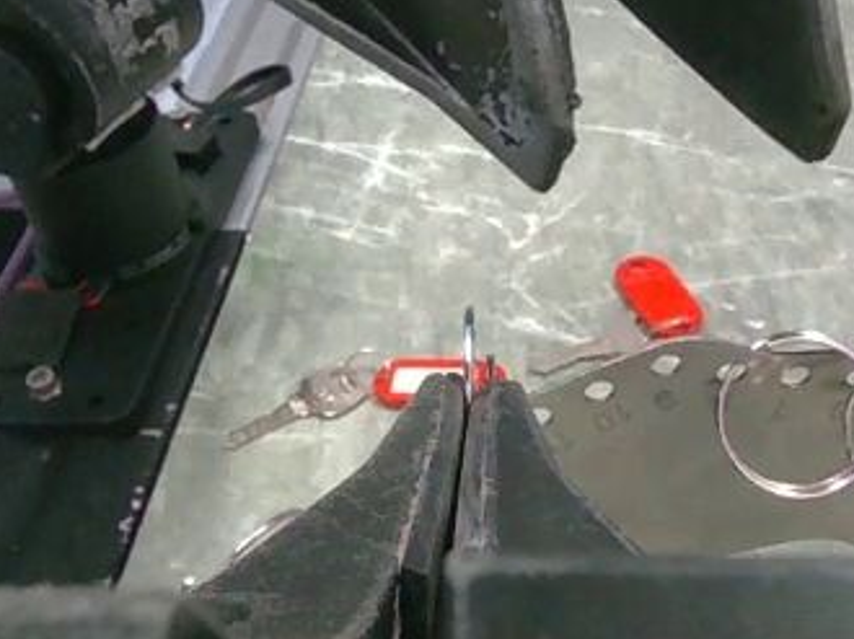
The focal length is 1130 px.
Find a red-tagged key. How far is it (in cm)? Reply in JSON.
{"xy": [658, 296], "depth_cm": 43.2}
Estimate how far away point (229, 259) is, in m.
0.472
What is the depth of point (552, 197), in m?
0.491
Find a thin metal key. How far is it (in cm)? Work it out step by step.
Location: (329, 397)
Opposite edges: (229, 436), (374, 374)
Apparent span = √((374 − 229)² + (436 − 374)²) = 158 px
Actual span ≈ 5.6 cm
Distance = focal length × actual span ÷ apparent span = 1130 × 5.6 ÷ 158 = 40.1 cm
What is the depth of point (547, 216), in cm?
48.0
